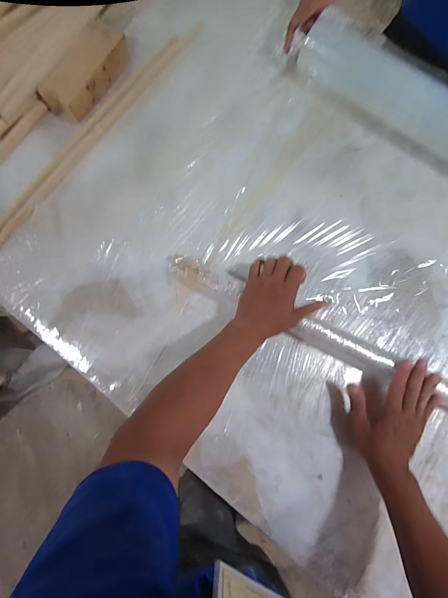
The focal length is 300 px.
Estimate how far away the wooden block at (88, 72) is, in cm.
65.6
